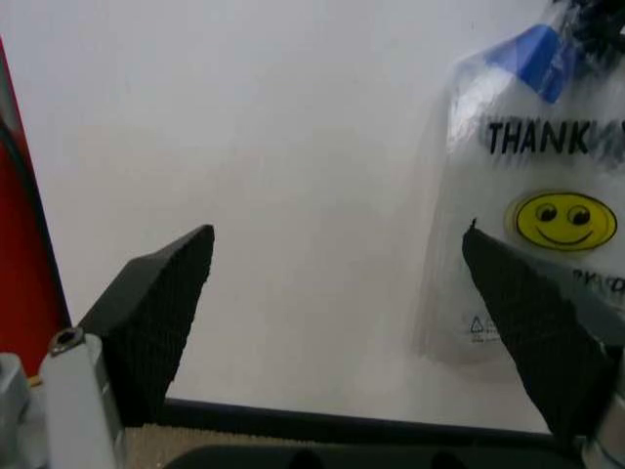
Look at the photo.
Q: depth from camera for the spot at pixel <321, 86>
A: 44 centimeters.
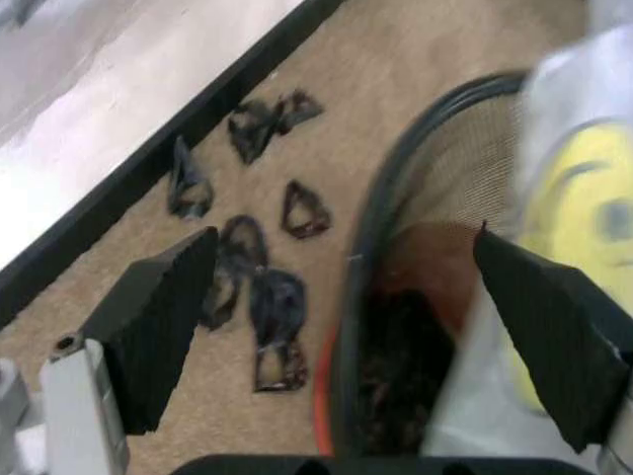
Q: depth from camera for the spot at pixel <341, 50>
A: 49 centimeters.
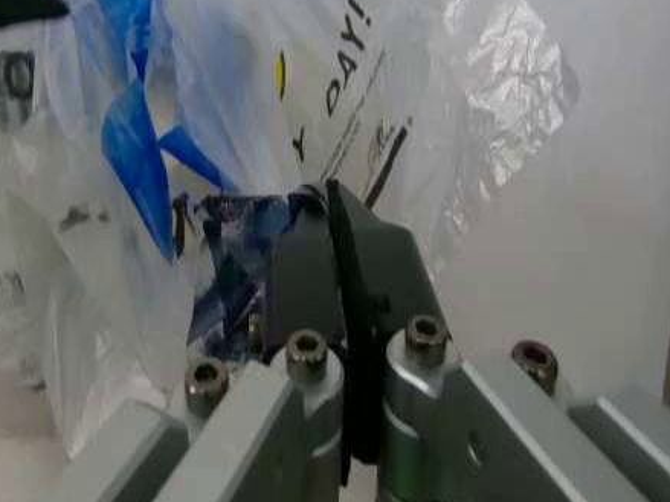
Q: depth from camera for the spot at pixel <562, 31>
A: 43 centimeters.
